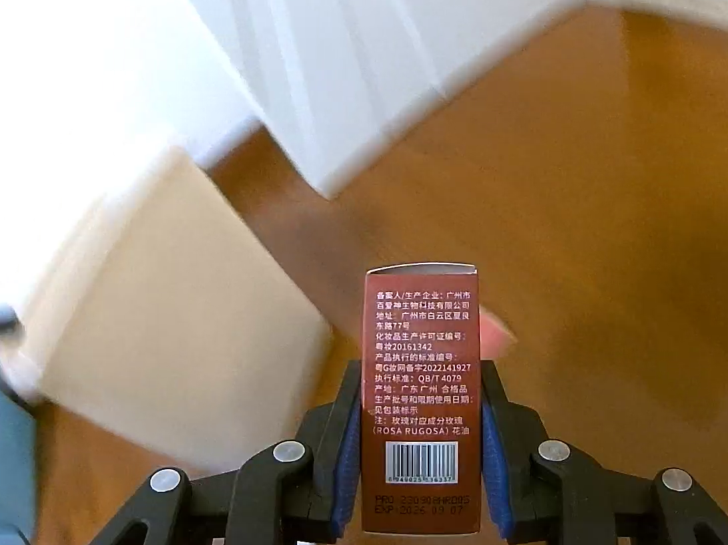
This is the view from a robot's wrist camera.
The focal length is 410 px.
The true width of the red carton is 0.030 m.
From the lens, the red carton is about 0.099 m away.
